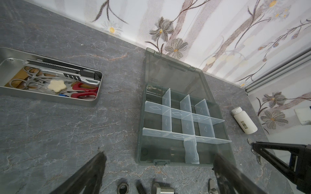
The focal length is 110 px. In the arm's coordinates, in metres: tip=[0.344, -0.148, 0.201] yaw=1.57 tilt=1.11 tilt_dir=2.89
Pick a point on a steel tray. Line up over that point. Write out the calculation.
Steel tray: at (50, 99)
Where the gripper would land: (119, 165)
Gap right in the picture ≈ -0.168 m
Gap up in the picture ≈ 0.113 m
Picture right, in the arm's axes = (cos(yaw), sin(yaw)) = (cos(1.57), sin(1.57)) = (0.001, 1.000)
Picture up, in the arm's axes = (-sin(yaw), cos(yaw)) = (-1.000, 0.001)
Move = gap right * picture right + gap up * picture up = -0.168 * (0.001, 1.000) + 0.113 * (-1.000, 0.001) = (-0.113, -0.168) m
Target = tip + move = (0.344, -0.148) + (-0.113, -0.168) = (0.231, -0.316) m
Length of the move = sqrt((-0.113)^2 + (-0.168)^2) = 0.202 m
Already lined up (within 0.02 m)? 0.202 >= 0.02, so no
